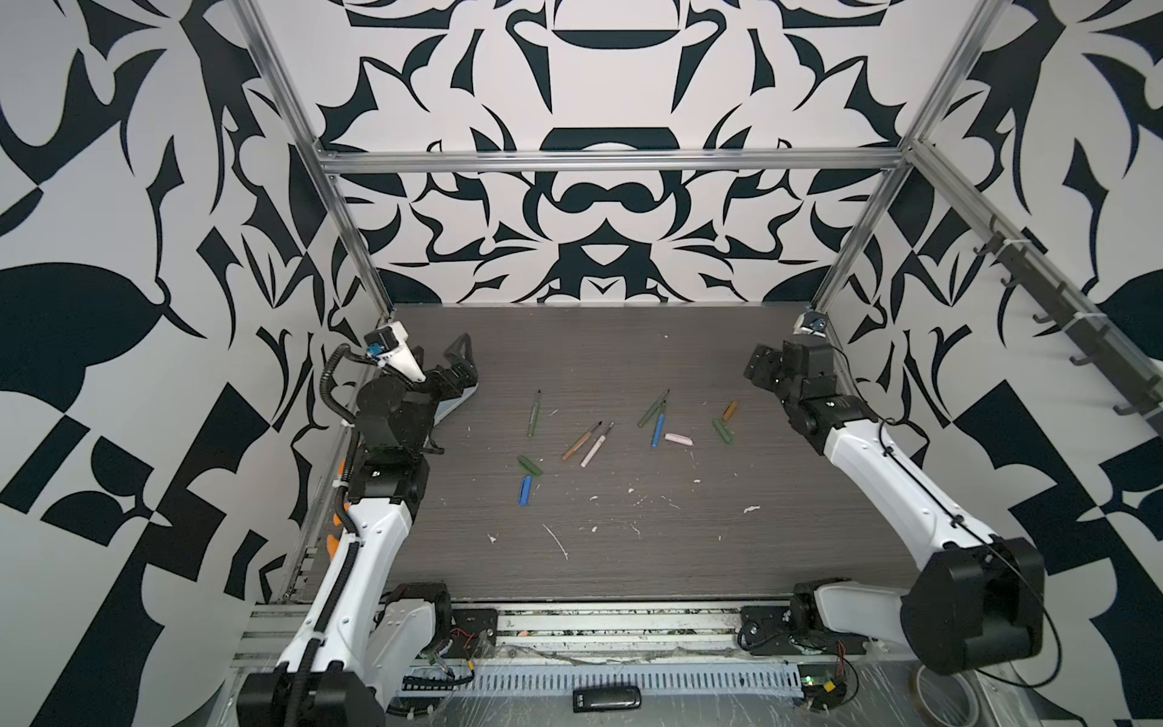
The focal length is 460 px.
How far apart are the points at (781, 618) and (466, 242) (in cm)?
102.2
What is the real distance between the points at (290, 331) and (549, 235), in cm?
60.1
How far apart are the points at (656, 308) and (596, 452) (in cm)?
50.2
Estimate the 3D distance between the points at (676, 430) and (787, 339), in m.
0.398
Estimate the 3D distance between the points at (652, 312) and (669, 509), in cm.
55.9
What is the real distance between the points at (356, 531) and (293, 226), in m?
0.692
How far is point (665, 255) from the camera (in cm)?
118.2
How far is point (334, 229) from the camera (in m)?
1.076
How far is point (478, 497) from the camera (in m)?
0.902
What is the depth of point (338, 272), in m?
1.076
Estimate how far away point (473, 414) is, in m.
1.022
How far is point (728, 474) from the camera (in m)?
0.941
